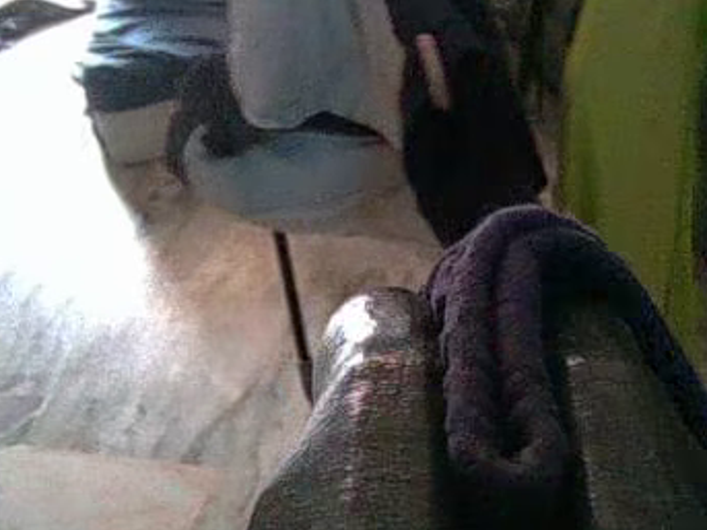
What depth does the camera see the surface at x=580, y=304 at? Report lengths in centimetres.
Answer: 7.8 centimetres
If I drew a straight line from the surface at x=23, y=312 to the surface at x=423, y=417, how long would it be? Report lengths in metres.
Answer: 1.432 metres
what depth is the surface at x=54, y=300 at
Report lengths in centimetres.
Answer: 141.4 centimetres
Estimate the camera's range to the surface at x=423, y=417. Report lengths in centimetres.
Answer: 6.4 centimetres
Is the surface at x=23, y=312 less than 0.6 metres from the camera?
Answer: No
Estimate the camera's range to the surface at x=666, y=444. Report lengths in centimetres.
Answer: 6.1 centimetres
